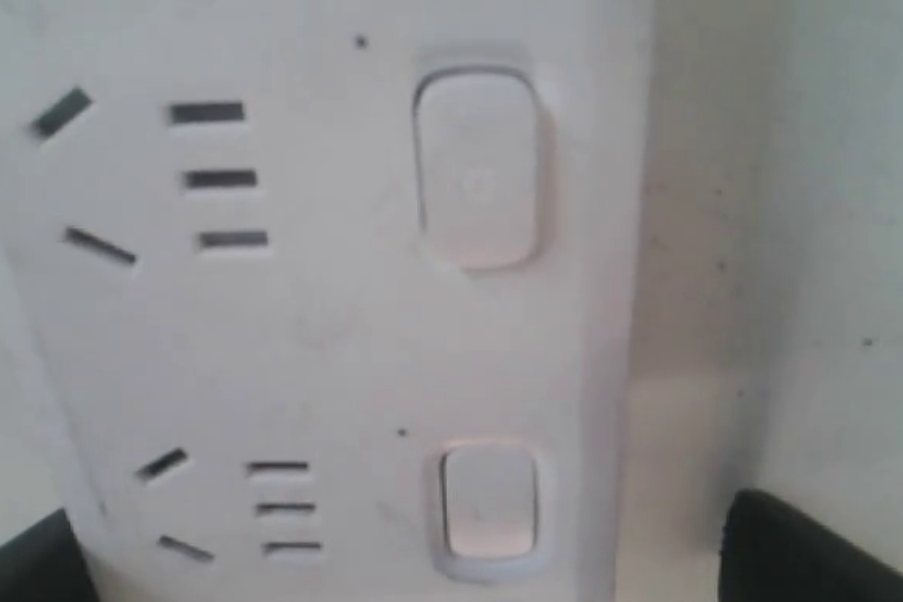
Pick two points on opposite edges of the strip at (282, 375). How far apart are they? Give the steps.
True size ≈ 6.7 cm
Edges: (21, 375), (625, 375)
Apparent size = 625 − 21 = 604 px
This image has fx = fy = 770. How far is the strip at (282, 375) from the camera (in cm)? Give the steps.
Distance from the camera = focal length × true size / apparent size = 770 × 6.7 / 604 = 8.5 cm
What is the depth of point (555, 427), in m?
0.084
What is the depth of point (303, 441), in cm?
8.8
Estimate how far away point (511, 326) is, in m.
0.079
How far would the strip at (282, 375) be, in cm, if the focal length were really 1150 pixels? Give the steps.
Distance from the camera = focal length × true size / apparent size = 1150 × 6.7 / 604 = 12.8 cm
